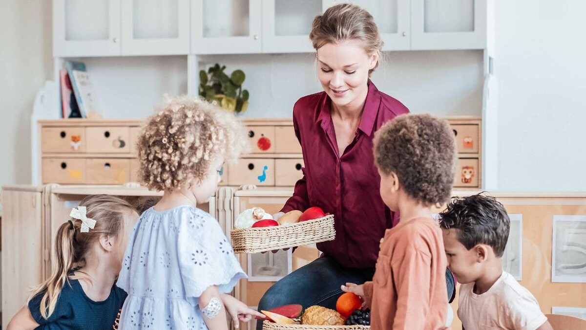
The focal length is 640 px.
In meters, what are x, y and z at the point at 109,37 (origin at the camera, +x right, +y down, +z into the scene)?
(-1.15, -0.80, 4.03)

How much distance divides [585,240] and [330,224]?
0.94 m

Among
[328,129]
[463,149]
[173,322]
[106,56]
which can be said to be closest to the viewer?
[173,322]

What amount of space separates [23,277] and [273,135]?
1648 millimetres

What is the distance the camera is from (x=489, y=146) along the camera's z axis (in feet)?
12.1

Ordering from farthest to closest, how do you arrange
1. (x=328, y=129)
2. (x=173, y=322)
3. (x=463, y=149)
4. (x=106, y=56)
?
(x=106, y=56)
(x=463, y=149)
(x=328, y=129)
(x=173, y=322)

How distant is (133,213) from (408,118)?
108cm

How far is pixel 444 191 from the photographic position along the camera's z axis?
4.72ft

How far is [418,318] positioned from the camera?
132cm

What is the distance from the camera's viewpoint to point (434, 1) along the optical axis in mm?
3695

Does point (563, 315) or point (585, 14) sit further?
point (585, 14)

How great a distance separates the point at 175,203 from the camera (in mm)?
1587

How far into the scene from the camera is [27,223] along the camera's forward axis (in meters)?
2.55

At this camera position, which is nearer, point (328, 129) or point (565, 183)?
point (328, 129)

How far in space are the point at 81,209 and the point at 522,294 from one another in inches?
52.3

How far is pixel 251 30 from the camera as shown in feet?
12.6

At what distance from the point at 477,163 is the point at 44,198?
89.1 inches

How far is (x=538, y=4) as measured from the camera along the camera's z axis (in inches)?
153

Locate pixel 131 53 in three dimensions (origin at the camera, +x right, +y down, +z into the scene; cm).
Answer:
(-101, -69, 400)

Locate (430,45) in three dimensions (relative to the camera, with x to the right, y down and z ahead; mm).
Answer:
(788, -683, 3674)

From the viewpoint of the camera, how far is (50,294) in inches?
77.4

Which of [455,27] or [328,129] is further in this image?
[455,27]

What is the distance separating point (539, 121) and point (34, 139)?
3.12 metres
